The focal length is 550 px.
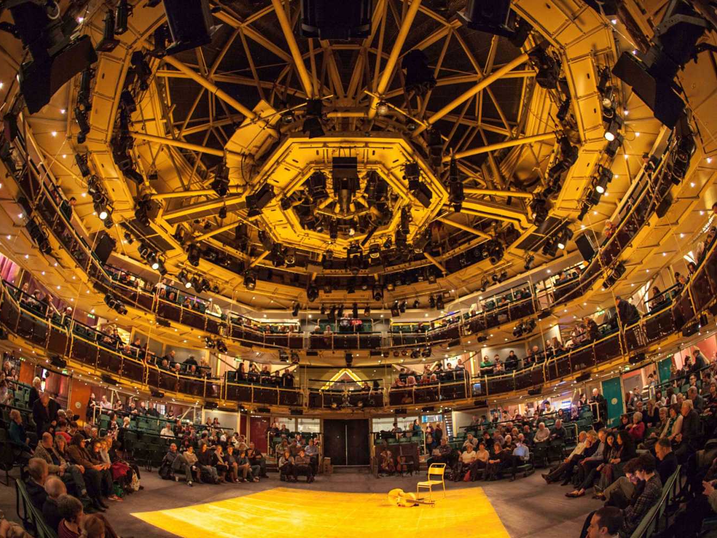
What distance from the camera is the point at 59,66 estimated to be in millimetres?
7665

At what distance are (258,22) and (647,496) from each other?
1736 centimetres

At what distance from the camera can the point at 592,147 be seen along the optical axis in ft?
55.3

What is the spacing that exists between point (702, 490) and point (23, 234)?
19223 mm

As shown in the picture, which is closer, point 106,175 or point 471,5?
point 471,5

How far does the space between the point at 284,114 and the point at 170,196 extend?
17.6 ft

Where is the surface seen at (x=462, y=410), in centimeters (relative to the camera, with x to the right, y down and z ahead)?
(541, 736, 2882)

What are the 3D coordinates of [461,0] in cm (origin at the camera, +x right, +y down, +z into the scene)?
(306, -798, 1646)

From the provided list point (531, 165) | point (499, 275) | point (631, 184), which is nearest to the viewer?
point (631, 184)

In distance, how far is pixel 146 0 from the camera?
12356mm

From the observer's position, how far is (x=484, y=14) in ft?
26.3

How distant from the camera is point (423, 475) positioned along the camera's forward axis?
65.6ft

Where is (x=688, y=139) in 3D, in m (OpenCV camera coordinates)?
(6.92, -2.72, 11.65)

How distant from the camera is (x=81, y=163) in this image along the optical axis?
15.8 metres

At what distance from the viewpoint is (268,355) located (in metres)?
31.8

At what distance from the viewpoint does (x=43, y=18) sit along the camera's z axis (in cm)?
712

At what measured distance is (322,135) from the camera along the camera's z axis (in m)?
17.7

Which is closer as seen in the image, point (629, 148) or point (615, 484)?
point (615, 484)

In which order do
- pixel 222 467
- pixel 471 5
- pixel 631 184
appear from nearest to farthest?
pixel 471 5 → pixel 222 467 → pixel 631 184

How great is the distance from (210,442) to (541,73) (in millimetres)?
15624

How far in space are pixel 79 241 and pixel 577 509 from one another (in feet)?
59.1

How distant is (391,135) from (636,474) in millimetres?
12908

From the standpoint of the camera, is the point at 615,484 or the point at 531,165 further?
the point at 531,165
